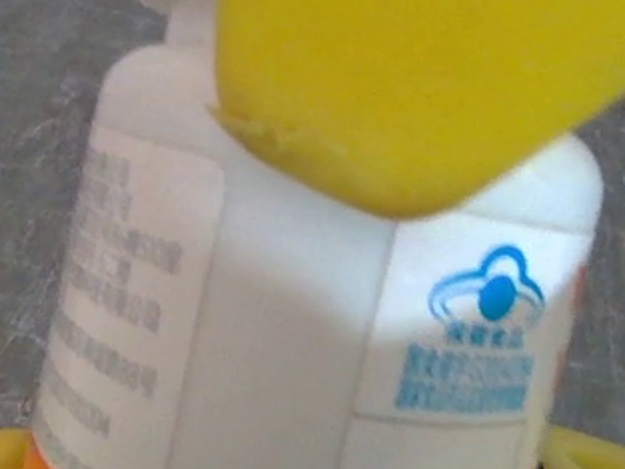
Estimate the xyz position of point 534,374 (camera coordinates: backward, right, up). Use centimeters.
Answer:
(-6.6, 1.8, -1.1)

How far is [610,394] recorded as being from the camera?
12.46 inches

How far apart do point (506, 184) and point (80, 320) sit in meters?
0.035

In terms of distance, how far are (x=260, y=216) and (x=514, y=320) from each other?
0.074ft

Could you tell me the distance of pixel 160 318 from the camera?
0.194 feet

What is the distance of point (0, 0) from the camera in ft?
1.486

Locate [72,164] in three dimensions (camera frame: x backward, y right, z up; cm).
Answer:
(-37.0, -11.5, 3.4)

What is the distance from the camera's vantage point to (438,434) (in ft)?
0.201

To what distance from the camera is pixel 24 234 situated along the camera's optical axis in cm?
34.0

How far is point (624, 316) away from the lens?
0.342m

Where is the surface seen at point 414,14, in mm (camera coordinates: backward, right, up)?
(-42, 6, 12)

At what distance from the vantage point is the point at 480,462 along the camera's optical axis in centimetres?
6.4

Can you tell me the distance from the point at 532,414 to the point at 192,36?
4.1 cm

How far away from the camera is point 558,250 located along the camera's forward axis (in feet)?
0.205

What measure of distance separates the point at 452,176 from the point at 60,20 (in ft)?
1.454

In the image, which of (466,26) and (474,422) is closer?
(466,26)

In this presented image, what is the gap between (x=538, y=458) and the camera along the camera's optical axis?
0.241ft

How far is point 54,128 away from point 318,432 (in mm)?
358

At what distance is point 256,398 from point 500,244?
21 mm
